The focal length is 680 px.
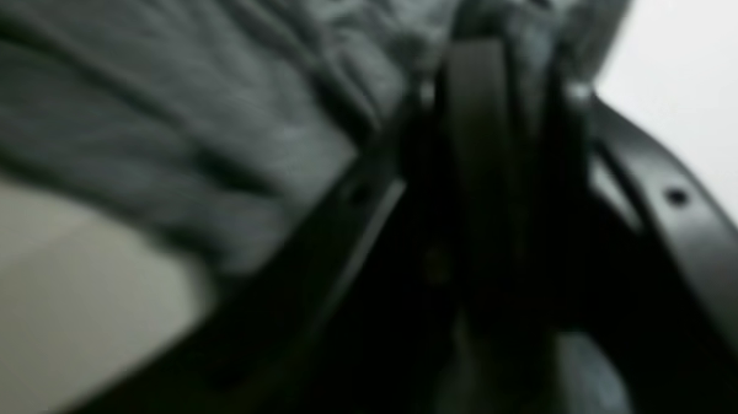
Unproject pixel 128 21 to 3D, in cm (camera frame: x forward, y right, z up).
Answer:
(29.9, -9.5, 7.7)

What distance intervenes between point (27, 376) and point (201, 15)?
0.149 m

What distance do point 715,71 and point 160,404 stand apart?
343 millimetres

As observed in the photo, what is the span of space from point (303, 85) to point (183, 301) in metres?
0.094

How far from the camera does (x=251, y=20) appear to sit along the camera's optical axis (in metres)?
0.300

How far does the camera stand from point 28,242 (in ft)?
0.914

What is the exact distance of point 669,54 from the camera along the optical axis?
331 millimetres

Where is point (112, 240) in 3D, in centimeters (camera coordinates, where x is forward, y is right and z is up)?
(27.9, -9.1, -1.1)

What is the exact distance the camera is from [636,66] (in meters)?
0.327

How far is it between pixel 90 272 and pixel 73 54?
0.281 ft

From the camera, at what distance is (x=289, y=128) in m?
0.278

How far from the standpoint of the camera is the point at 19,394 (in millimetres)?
255

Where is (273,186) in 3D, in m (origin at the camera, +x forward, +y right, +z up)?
(0.266, -0.033, 0.009)

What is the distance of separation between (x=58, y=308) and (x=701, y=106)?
290 millimetres

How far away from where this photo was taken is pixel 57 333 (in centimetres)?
26.4

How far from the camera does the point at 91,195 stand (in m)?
0.286

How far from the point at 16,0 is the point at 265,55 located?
99 millimetres

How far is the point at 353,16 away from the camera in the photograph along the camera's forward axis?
303mm
